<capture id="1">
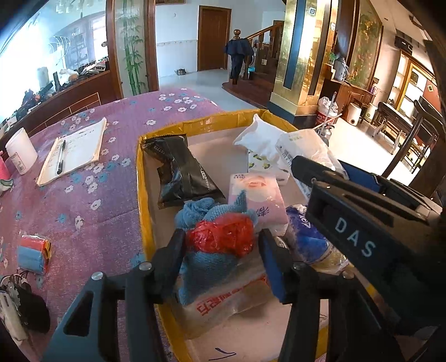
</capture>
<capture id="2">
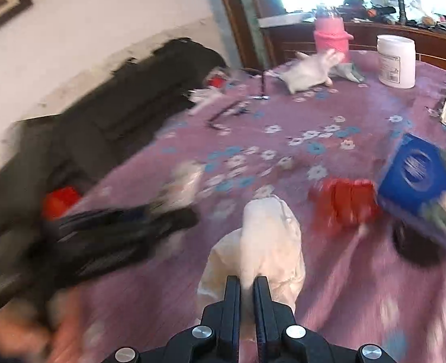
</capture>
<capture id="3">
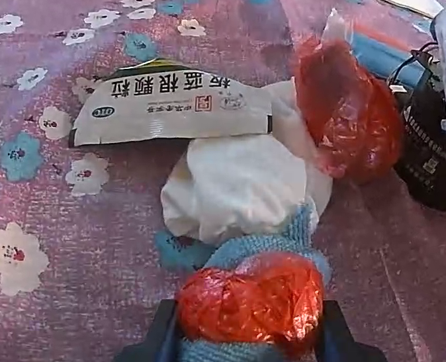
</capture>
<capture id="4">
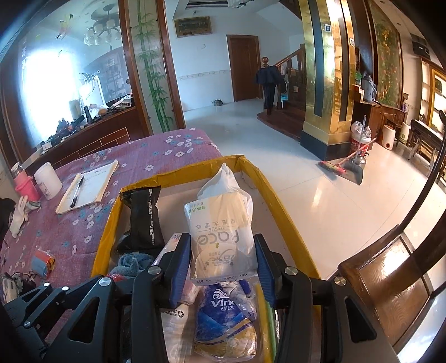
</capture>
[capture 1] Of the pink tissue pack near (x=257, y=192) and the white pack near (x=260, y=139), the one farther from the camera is the white pack.
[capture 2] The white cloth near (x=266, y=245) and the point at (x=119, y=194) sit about 289 mm from each other.
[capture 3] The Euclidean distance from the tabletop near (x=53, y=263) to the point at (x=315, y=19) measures 252 mm.
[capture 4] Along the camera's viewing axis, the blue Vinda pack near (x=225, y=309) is 117 mm out.
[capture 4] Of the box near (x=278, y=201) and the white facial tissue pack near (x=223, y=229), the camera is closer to the white facial tissue pack.
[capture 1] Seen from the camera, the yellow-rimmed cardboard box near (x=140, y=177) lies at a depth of 177 mm.
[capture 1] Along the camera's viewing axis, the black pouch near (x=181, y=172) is 183 mm out.
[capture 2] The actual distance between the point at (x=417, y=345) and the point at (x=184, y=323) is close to 177 mm.
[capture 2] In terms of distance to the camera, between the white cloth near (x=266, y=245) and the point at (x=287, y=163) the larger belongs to the point at (x=287, y=163).
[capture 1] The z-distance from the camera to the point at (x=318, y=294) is 53 mm.
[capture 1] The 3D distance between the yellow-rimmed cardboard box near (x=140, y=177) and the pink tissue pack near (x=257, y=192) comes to 128 mm.
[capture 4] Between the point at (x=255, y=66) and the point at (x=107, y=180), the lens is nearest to the point at (x=107, y=180).
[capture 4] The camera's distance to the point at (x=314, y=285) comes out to 67 mm.
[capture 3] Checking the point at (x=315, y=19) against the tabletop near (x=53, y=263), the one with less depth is the tabletop near (x=53, y=263).
